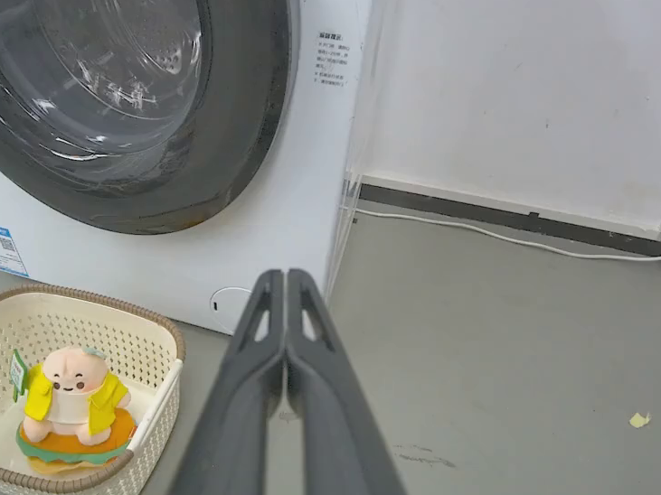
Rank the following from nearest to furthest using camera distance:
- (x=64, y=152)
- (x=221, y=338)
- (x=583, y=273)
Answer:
(x=64, y=152)
(x=221, y=338)
(x=583, y=273)

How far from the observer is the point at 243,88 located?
0.410 meters

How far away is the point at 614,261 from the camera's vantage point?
104.3 centimetres

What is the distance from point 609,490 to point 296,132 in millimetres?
626

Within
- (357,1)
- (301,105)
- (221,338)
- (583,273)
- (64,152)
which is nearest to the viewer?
(357,1)

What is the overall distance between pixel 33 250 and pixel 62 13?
15.06 inches

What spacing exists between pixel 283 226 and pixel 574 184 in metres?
0.745

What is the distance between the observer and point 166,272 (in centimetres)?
63.8

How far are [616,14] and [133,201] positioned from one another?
86.0cm

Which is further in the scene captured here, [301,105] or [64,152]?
[64,152]

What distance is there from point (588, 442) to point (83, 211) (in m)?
0.779

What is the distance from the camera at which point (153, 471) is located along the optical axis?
53.9 centimetres

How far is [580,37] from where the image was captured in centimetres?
84.6

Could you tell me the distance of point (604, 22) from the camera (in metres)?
0.826

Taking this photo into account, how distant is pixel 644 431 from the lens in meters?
0.704

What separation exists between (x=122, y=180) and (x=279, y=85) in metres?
0.235

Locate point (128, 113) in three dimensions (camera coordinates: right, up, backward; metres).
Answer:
(-0.256, 0.171, -0.536)

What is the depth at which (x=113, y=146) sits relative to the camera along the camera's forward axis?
528mm

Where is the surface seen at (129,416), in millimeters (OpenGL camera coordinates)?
(-257, -218, -534)

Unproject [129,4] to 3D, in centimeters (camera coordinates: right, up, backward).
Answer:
(-22.1, 26.9, -46.6)

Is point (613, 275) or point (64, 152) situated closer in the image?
point (64, 152)

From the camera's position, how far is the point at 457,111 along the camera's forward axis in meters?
0.960

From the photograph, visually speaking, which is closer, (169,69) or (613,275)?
(169,69)
